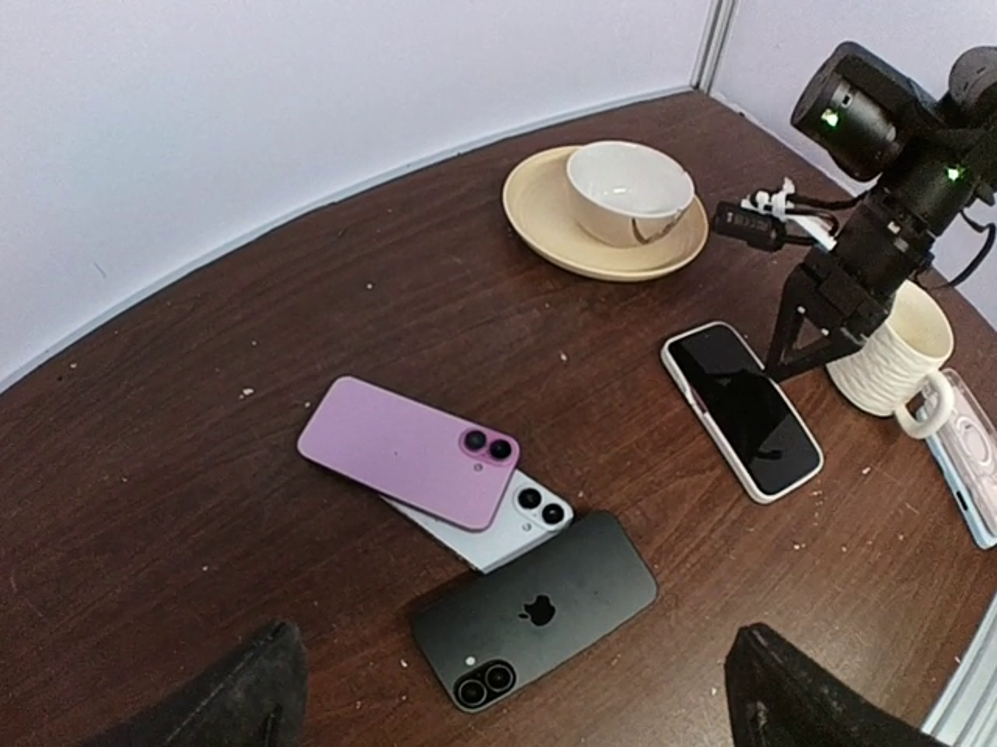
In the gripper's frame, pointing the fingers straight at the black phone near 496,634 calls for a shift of 0.012 metres left and 0.163 metres down.
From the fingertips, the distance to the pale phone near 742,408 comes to 0.338 metres.
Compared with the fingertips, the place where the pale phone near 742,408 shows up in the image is higher.
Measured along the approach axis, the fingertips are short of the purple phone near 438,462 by 0.227 metres.
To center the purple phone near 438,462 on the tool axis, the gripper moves 0.052 metres left and 0.097 metres down.
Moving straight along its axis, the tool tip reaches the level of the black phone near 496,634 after 0.140 metres.
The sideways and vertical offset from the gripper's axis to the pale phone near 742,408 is 0.173 metres right and 0.082 metres down.
